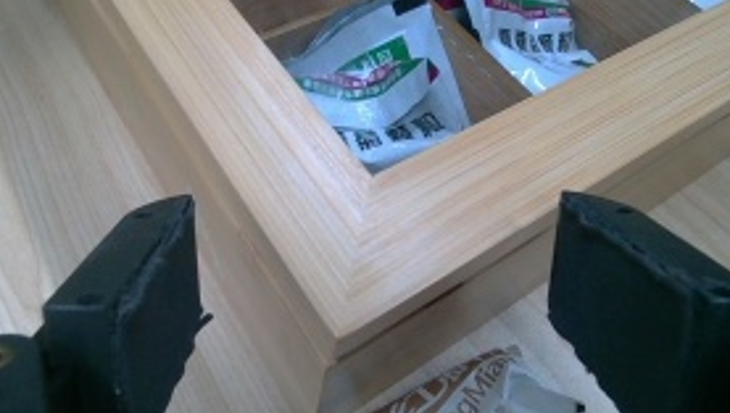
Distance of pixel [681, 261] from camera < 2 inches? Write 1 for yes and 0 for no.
0
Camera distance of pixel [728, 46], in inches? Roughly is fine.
Estimated at 6 inches.
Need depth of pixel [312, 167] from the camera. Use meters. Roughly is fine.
Maybe 0.11 meters.
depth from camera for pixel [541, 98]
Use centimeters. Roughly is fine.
I'd say 13 centimeters.
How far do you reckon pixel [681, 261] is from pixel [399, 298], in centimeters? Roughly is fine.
It comes to 4 centimeters.
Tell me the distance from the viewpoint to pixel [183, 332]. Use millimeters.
85 millimeters or so.
